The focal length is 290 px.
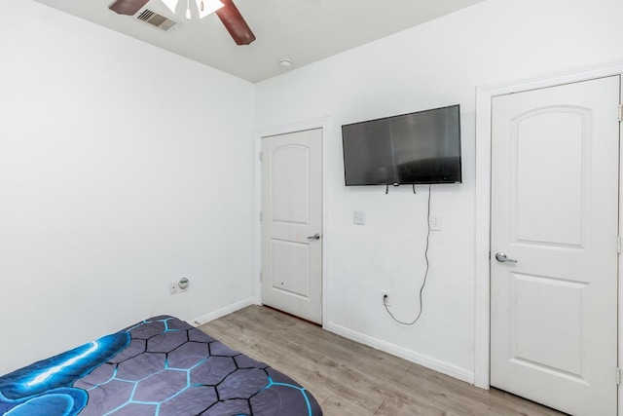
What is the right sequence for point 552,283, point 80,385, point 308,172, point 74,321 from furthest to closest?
point 308,172 > point 74,321 > point 552,283 > point 80,385

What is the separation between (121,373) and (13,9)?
2.37m

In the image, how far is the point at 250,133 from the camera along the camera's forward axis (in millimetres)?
3400

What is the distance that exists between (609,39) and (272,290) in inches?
131

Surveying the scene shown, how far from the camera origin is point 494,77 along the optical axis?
1940mm

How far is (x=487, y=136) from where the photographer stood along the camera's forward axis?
196cm

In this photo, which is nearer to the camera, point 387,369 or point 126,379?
point 126,379

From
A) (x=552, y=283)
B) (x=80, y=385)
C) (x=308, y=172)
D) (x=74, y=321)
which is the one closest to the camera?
(x=80, y=385)

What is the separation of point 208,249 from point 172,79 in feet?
5.51

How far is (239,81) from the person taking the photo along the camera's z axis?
3.27 meters

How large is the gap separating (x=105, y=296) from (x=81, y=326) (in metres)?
0.25

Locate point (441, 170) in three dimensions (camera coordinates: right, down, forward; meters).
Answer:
(0.91, -0.27, 2.04)

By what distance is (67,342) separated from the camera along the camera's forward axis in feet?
7.00

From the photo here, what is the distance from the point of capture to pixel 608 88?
162 centimetres

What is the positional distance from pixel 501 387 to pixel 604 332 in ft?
2.30

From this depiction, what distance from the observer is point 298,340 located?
105 inches

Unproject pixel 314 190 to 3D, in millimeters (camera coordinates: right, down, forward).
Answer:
(35, -178, 2949)

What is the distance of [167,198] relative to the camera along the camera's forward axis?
2.69 meters

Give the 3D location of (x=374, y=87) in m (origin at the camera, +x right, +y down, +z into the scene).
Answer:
(0.54, -1.03, 2.48)

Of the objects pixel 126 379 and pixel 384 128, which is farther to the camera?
pixel 384 128

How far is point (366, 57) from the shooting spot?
8.25 ft

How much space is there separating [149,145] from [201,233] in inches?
37.3
